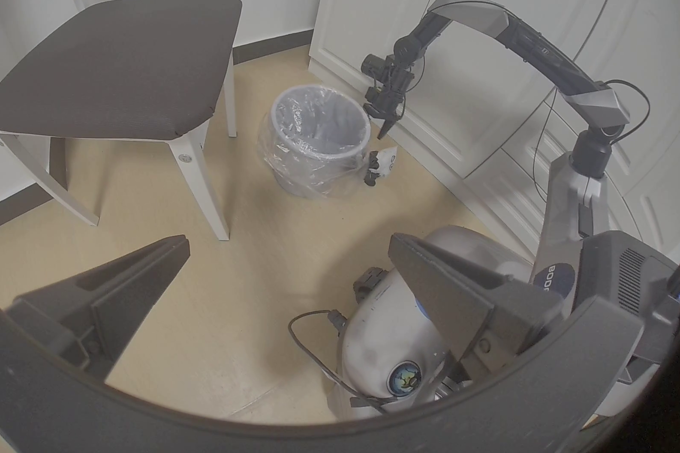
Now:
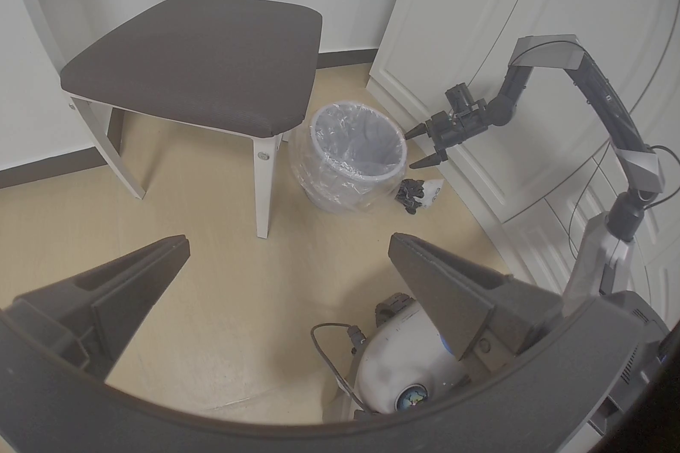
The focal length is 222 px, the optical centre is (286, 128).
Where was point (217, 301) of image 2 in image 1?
[193, 314]
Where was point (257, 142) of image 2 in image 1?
[172, 145]
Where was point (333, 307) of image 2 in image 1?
[311, 295]
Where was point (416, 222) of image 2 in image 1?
[378, 194]
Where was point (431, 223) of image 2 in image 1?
[393, 191]
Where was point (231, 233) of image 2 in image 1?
[192, 242]
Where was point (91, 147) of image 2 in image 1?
[33, 183]
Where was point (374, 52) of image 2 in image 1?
[310, 32]
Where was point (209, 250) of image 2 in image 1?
hidden
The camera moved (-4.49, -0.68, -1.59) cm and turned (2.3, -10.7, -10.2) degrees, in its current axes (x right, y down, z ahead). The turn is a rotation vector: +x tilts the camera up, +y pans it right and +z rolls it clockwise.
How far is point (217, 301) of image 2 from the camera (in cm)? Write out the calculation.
Match in image 1: (193, 314)
Lens distortion: too large to triangulate
Depth ≈ 41.1 cm
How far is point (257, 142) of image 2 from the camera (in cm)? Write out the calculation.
Match in image 1: (172, 145)
Lens distortion: too large to triangulate
Depth ≈ 24.6 cm
